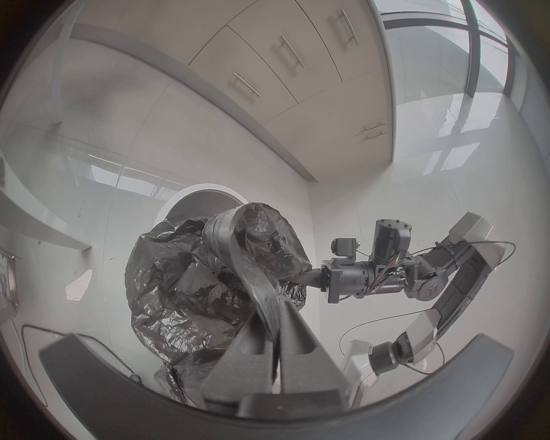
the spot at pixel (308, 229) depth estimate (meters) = 1.21
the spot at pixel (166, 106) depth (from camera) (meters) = 0.39
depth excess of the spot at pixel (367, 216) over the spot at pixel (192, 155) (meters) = 0.54
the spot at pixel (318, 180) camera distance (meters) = 1.30
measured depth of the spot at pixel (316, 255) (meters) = 1.22
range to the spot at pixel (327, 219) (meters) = 1.21
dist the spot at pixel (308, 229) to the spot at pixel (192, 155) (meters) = 0.98
